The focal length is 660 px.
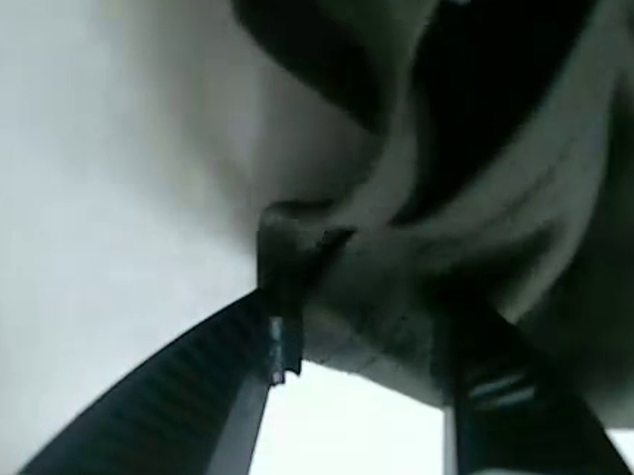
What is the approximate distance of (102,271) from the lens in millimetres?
132

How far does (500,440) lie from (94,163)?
0.274 ft

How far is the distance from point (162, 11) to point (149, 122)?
0.064ft

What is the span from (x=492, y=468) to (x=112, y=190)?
0.268 feet

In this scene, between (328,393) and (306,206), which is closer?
(306,206)

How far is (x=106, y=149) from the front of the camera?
4.75 inches

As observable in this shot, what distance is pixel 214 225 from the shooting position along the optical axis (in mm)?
126

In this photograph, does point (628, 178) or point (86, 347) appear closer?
point (628, 178)

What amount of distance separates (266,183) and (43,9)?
0.155 feet

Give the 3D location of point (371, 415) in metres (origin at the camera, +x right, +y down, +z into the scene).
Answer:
(0.012, 0.038, 0.144)

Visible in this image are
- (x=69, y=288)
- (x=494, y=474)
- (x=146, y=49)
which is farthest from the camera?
(x=69, y=288)

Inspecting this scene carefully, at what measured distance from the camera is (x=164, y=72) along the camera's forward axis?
11.4cm

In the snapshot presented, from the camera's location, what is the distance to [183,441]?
0.294ft

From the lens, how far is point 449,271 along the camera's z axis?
0.405ft

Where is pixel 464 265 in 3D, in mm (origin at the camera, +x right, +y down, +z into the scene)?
(27, 5, 123)

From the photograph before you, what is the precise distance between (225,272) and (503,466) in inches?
2.64

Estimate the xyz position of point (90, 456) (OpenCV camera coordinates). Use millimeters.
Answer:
(-28, 27, 86)

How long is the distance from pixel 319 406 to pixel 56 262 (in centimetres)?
6.1

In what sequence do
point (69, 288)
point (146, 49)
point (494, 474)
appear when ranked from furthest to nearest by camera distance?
point (69, 288), point (146, 49), point (494, 474)

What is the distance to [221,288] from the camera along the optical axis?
13.2cm

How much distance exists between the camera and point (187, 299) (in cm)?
13.4

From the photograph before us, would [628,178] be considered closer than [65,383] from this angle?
Yes

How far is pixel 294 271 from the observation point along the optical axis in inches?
4.93
